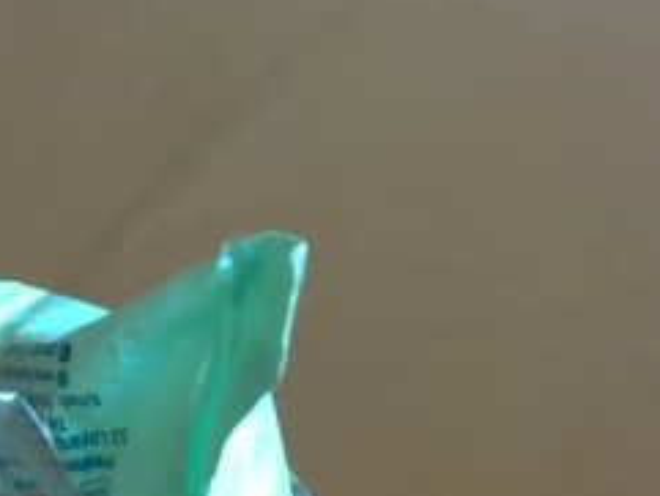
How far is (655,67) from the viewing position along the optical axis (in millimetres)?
340

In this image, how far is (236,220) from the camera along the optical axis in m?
0.331

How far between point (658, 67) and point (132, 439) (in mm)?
293

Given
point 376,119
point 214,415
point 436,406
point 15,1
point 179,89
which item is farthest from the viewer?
point 436,406

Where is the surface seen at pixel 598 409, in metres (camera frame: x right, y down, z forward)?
(0.120, 0.074, 0.423)

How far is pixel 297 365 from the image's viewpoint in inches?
14.54

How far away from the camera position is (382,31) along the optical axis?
309 mm

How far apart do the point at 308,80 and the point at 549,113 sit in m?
0.091

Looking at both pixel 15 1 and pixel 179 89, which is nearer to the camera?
pixel 15 1

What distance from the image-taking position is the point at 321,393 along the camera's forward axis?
38.0cm

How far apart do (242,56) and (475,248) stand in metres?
0.123

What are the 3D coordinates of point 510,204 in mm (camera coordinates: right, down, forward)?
(67, -16, 356)

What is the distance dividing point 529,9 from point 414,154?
0.061m

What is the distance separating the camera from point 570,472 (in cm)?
44.0

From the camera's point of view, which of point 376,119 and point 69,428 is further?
point 376,119

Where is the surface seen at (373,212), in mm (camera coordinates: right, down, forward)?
(15, -13, 343)

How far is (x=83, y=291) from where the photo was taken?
1.077ft

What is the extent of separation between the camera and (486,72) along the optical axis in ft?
1.069

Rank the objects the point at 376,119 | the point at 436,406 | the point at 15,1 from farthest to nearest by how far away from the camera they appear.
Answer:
the point at 436,406
the point at 376,119
the point at 15,1

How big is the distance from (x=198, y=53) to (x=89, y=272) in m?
0.091

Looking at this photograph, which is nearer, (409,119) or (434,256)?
(409,119)

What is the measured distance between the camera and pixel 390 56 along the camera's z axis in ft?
1.031

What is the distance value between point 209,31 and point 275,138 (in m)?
0.045
